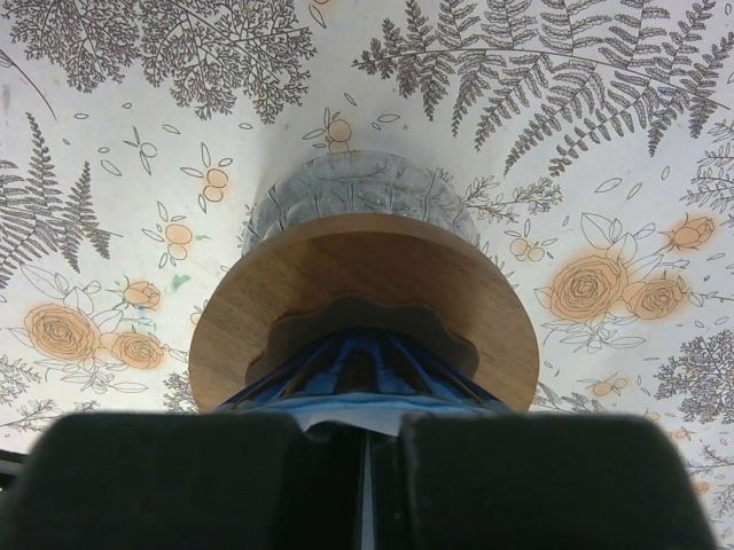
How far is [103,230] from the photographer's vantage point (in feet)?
0.719

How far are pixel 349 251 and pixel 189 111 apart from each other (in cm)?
13.2

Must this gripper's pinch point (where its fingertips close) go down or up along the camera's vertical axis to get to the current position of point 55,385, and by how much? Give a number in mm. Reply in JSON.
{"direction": "down", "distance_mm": 45}

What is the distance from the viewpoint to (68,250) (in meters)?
0.224

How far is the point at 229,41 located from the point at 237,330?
12.8 cm

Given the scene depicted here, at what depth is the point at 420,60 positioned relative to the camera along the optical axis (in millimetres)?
184

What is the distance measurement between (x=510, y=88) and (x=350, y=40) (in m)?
0.070

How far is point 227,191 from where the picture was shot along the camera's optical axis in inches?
8.29

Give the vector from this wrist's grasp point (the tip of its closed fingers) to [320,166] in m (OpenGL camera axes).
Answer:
(-0.021, 0.070, -0.050)

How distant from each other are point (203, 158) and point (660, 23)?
0.654 feet

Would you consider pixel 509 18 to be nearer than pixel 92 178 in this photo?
Yes

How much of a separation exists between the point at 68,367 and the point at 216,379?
0.193 m

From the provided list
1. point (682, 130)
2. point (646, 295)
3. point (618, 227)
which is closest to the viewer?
point (682, 130)

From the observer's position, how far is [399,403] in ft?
0.270

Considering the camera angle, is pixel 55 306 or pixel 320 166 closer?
pixel 320 166

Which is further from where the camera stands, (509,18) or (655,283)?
(655,283)

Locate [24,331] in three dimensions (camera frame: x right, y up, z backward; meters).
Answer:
(-0.194, -0.029, -0.249)

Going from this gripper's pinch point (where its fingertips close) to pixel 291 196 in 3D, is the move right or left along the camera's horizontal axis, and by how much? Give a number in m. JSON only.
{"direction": "left", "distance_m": 0.032}

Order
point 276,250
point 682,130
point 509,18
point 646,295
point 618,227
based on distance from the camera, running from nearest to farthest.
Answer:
point 276,250
point 509,18
point 682,130
point 618,227
point 646,295

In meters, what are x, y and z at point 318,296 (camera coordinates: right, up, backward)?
(-0.013, -0.004, -0.112)

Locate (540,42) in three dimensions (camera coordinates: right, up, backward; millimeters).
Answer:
(69, 97, -181)

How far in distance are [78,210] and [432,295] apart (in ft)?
0.623

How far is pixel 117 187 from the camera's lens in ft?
0.684

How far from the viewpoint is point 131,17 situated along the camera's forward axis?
0.175 metres

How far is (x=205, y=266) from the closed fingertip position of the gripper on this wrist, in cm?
11.9

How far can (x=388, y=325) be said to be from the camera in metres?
0.117

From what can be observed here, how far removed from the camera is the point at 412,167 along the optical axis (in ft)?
0.671
